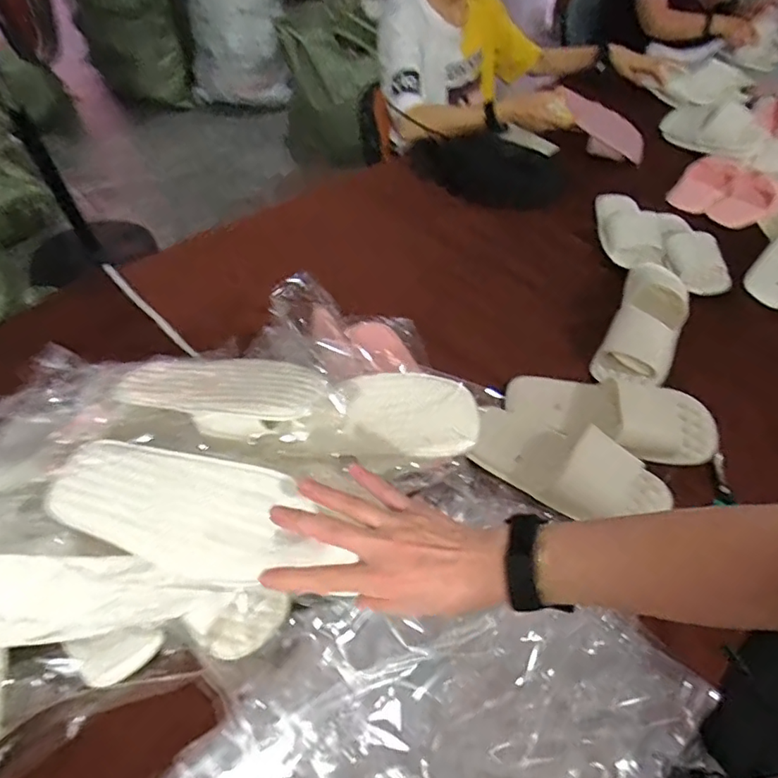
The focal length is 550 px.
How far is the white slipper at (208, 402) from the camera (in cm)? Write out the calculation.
Edges: (114, 393), (327, 398)
True span across the line of sight ≈ 21.8 cm
Span in the image = sqrt((327 - 114)^2 + (398 - 393)^2) = 213 px
Depth = focal length * true span / span in the image = 550 * 21.8 / 213 = 56.3 cm
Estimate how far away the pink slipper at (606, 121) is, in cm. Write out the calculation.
Edges: (558, 91), (642, 137)
True span across the line of sight ≈ 21.1 cm
Span in the image = sqrt((642 - 558)^2 + (137 - 91)^2) = 96 px
Depth = focal length * true span / span in the image = 550 * 21.1 / 96 = 120.9 cm
